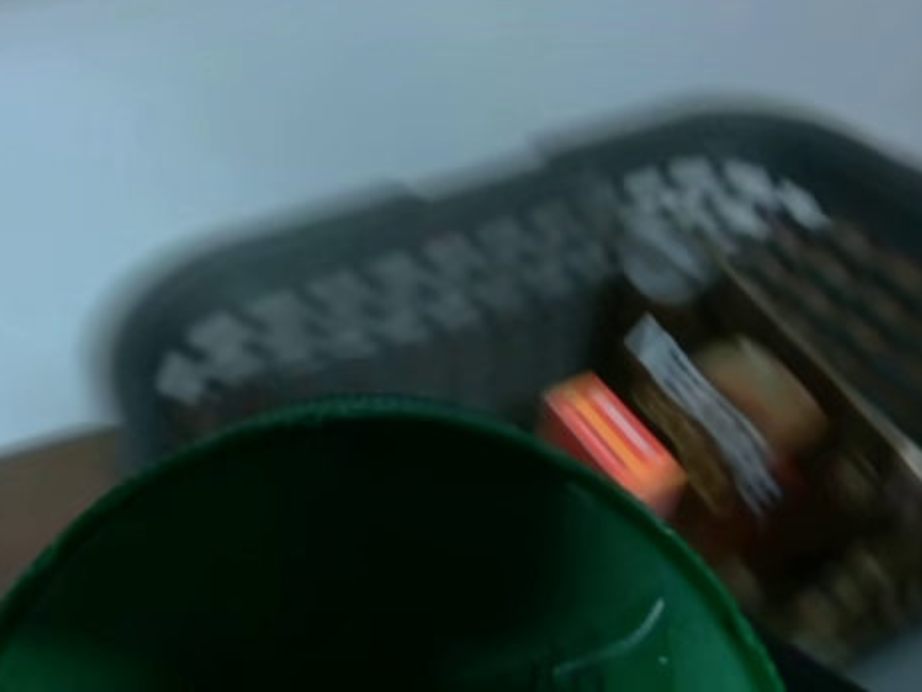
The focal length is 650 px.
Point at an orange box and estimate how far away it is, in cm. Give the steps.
Location: (593, 426)
Edges: (547, 392), (685, 483)
Size in the image = sqrt((685 - 547)^2 + (483 - 392)^2) = 165 px
True size: about 8.8 cm
Distance = focal length * true size / size in the image = 650 * 8.8 / 165 = 34.7 cm
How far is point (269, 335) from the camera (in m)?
0.37
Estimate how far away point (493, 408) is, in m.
0.50
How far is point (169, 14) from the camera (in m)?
0.42
